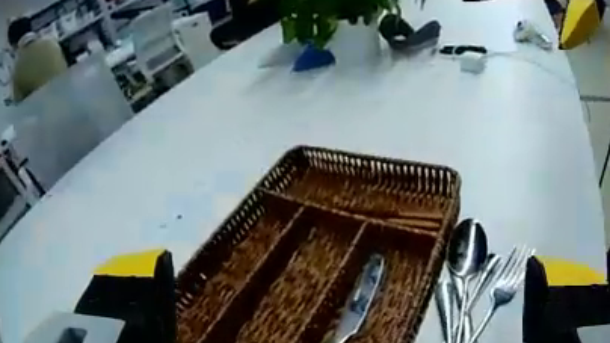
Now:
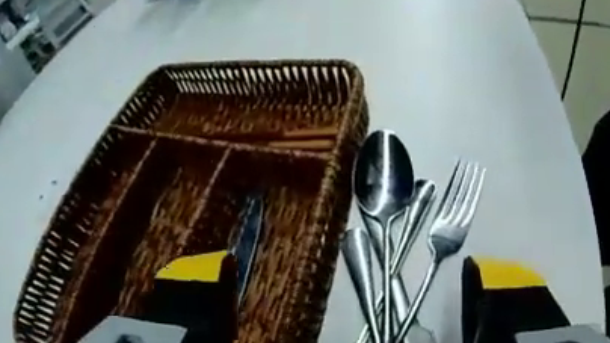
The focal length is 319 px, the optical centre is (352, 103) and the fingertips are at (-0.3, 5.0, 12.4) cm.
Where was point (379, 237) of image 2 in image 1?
[459, 288]
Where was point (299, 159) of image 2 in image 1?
[417, 234]
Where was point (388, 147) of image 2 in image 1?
[474, 230]
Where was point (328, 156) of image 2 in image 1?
[436, 234]
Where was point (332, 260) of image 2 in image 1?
[428, 300]
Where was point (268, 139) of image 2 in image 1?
[386, 216]
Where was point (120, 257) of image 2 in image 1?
[261, 287]
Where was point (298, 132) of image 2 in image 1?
[410, 213]
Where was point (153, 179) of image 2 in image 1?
[294, 234]
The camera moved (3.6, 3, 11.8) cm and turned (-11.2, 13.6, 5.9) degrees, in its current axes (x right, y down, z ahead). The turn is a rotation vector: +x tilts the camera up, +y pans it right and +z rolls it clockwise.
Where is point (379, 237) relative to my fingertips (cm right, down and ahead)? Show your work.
In image 1: (459, 288)
Lens distortion: too large to triangulate
Estimated depth ≈ 20.4 cm
Right of the camera ≈ 1.8 cm
Down from the camera ≈ 9.2 cm
From the fingertips = (right, down, depth) − fingertips = (1.8, 9.2, 20.4) − (-0.3, 5.0, 12.4) = (2.1, 4.2, 8.0) cm
Between the fingers? no
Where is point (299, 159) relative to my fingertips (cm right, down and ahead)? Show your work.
In image 1: (417, 234)
Lens distortion: too large to triangulate
Estimated depth ≈ 21.3 cm
Right of the camera = (x − centre x) × depth ÷ focal length = (299 − 352) × 21.3 ÷ 319 = -3.5 cm
Down from the camera = (y − centre y) × depth ÷ focal length = (159 − 103) × 21.3 ÷ 319 = 3.7 cm
From the fingertips = (right, down, depth) − fingertips = (-3.5, 3.7, 21.3) − (-0.3, 5.0, 12.4) = (-3.2, -1.3, 8.9) cm
Between the fingers? no
